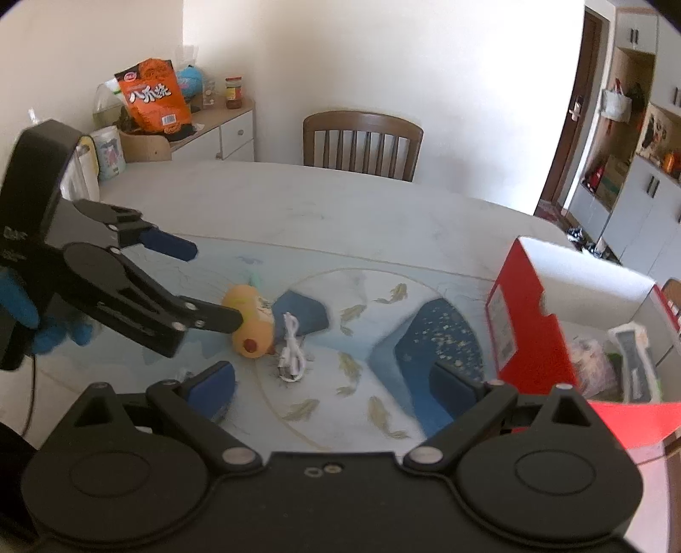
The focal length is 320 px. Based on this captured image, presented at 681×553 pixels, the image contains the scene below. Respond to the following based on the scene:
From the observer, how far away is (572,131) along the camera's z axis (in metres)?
2.014

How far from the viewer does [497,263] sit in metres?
0.450

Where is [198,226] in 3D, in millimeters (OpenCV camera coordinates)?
(-214, -106, 466)

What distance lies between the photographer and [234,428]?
245 mm

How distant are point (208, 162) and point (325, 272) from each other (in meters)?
0.479

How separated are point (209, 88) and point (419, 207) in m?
1.079

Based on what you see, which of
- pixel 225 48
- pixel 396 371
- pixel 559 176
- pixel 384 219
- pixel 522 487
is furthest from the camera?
pixel 559 176

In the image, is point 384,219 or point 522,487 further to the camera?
point 384,219

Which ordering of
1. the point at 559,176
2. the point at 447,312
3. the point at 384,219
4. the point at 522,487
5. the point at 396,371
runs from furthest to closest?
the point at 559,176 → the point at 384,219 → the point at 447,312 → the point at 396,371 → the point at 522,487

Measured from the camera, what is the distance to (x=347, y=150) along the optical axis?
114.7 centimetres

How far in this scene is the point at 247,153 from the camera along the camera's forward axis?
46.24 inches

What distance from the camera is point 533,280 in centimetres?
25.9

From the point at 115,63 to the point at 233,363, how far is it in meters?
1.065

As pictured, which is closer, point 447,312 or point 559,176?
point 447,312

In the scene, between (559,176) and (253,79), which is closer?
(253,79)

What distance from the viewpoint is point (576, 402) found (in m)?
0.066

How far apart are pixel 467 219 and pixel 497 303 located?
0.263m

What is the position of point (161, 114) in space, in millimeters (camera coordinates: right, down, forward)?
(-454, -474, 654)

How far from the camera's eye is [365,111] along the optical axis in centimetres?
107.9

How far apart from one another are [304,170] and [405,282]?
375 millimetres

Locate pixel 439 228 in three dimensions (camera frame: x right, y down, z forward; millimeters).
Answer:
(177, -110, 506)

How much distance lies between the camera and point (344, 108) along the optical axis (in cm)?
108.3

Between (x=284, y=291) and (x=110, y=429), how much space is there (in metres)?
0.319
